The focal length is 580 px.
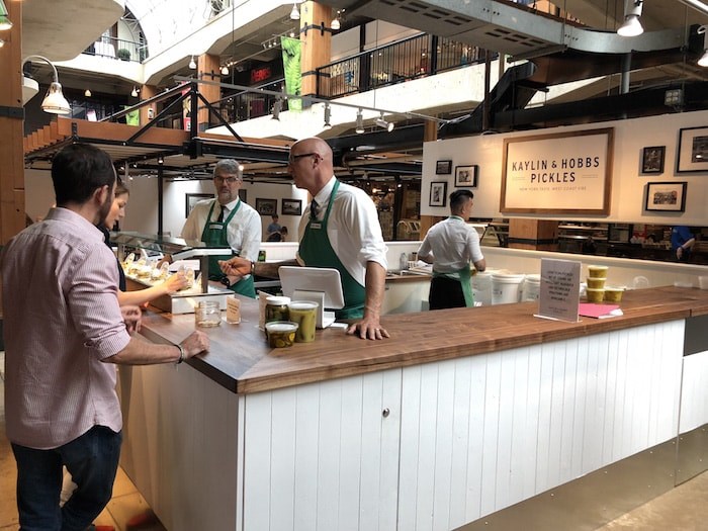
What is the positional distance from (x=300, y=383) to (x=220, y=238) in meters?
2.49

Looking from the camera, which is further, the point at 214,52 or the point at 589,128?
the point at 214,52

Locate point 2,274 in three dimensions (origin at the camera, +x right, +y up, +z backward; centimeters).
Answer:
(-103, -3, -169)

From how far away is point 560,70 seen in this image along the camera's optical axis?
5539mm

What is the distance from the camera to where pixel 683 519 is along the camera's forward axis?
9.80 feet

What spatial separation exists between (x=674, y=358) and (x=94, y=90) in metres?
20.3

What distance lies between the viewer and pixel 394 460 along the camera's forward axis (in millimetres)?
2096

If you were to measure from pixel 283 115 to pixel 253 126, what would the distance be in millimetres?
1688

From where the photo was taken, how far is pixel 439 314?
283 cm

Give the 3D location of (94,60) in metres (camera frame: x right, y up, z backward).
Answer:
(-7.25, 5.74, -16.12)

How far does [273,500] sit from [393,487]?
19.7 inches

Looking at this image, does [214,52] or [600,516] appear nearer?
[600,516]

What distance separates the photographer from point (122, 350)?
161 centimetres

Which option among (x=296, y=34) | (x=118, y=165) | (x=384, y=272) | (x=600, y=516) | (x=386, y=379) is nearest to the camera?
(x=386, y=379)

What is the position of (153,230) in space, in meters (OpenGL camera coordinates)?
(-4.72, 0.83, -13.55)

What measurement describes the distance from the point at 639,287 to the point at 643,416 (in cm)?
181

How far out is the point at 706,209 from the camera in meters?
4.23

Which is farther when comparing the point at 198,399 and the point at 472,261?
the point at 472,261

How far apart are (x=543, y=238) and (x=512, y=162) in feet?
9.02

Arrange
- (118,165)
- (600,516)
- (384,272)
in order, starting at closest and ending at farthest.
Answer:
(384,272), (600,516), (118,165)

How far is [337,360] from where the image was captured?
74.4 inches

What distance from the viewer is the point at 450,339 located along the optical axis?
2.27 m

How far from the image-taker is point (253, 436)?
5.74ft
